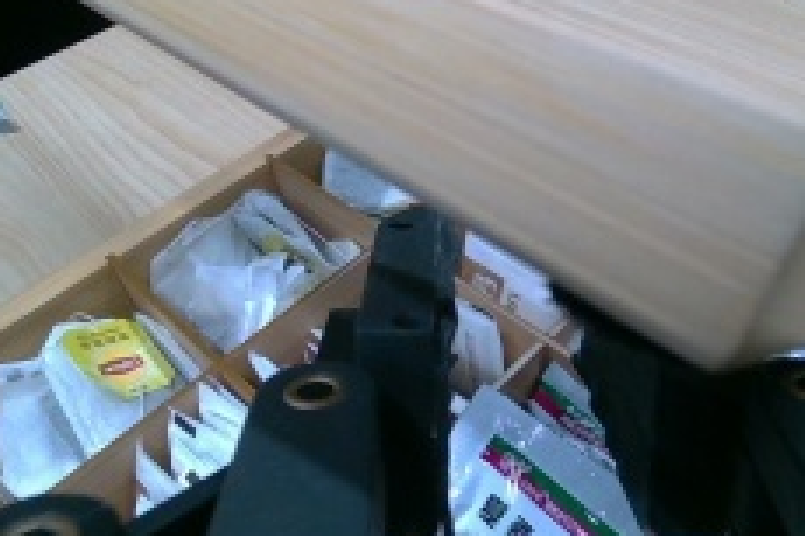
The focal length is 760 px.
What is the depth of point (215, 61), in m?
0.071
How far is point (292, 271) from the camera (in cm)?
25.7
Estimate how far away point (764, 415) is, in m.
0.069
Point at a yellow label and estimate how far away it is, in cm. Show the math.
Position in the image: (113, 348)
Edges: (96, 379), (141, 334)
Size in the image = sqrt((141 - 96)^2 + (379 - 334)^2) = 64 px
True size: about 2.1 cm
Distance = focal length * true size / size in the image = 760 * 2.1 / 64 = 24.9 cm
